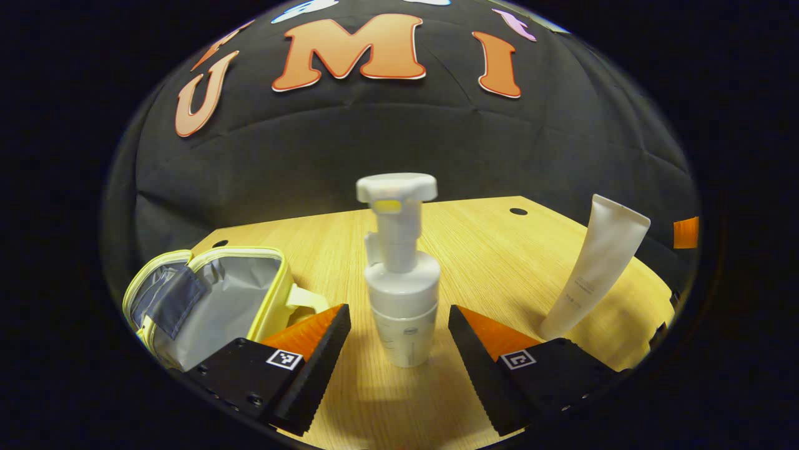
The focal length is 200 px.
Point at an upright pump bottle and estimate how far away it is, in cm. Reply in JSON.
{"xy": [402, 293], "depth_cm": 9.8}
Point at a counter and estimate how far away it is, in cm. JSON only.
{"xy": [486, 256], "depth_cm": 32.8}
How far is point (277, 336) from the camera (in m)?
0.084
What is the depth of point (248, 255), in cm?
25.1
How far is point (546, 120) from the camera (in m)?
0.450
